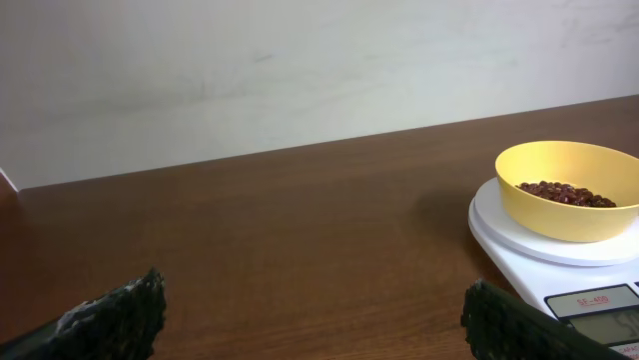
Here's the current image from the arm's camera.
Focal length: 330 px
[request] If the hand keeps moving straight where it points, how far until the fingertips are level with the bowl seen at x=584, y=165?
[reply] That'd be 226 millimeters.
[request] How far would the fingers have to move in a straight line to touch the scale seen at x=573, y=279?
[reply] Distance is 270 millimeters.
[request] can u tell if the bowl seen at x=584, y=165 is left or right of gripper
[reply] Right, I think.
